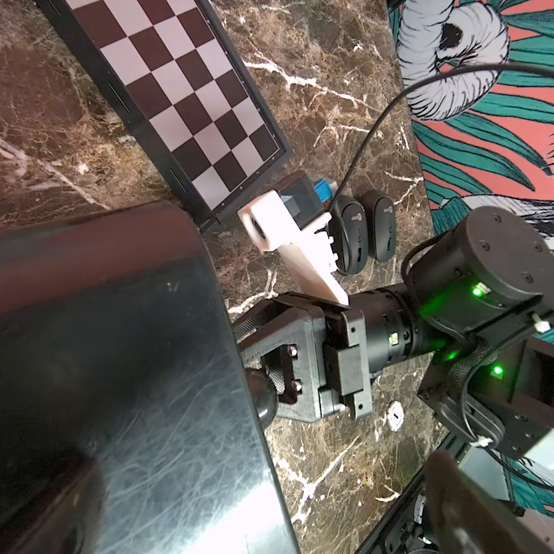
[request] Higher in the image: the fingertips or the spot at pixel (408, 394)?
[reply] The spot at pixel (408, 394) is higher in the image.
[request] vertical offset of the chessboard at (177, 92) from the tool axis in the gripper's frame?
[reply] Go 10.0 centimeters up.
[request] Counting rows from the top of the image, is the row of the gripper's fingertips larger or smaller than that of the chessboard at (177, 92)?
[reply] The row number is larger for the gripper's fingertips.
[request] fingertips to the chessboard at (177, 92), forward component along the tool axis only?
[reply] The chessboard at (177, 92): 26.2 centimeters.
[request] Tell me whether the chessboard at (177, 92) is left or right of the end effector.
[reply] Left.
